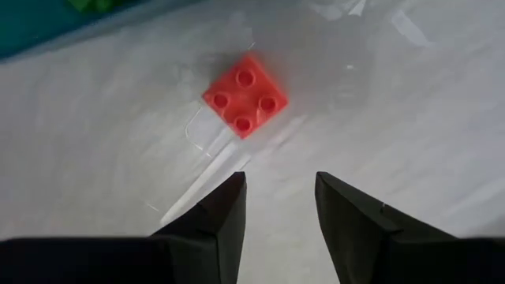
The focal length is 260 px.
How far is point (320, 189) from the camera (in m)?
0.096
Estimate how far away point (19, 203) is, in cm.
20.0
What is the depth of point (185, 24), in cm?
13.7
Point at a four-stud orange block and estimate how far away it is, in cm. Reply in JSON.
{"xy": [245, 94], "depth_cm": 13.0}
